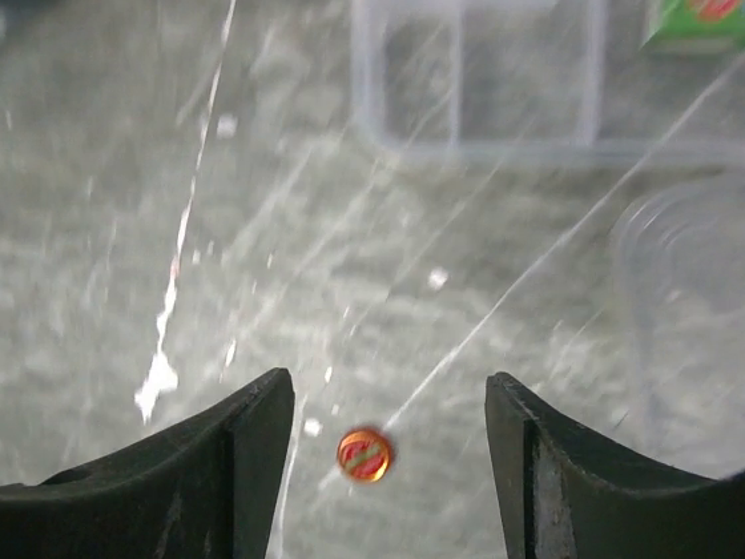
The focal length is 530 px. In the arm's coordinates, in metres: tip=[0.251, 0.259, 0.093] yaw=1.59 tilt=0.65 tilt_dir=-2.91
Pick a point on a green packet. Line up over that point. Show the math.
Green packet: at (705, 27)
Where the gripper would land: (432, 307)
Offset right in the picture ≈ 0.093 m
Offset up in the picture ≈ 0.104 m
Picture right, in the arm's axes = (cos(yaw), sin(yaw)) = (cos(1.59), sin(1.59)) = (-0.019, 1.000)
Picture up, in the arm's axes = (-sin(yaw), cos(yaw)) = (-1.000, -0.019)
Move = offset right × picture right + offset up × picture up = 0.093 × (-0.019, 1.000) + 0.104 × (-1.000, -0.019) = (-0.106, 0.091) m
Target = tip + move = (0.251, 0.259) + (-0.106, 0.091) = (0.145, 0.350) m
Distance to move = √((-0.106)² + 0.091²) = 0.140 m
Lined up to begin with (within 0.02 m)? 0.140 ≥ 0.02, so no
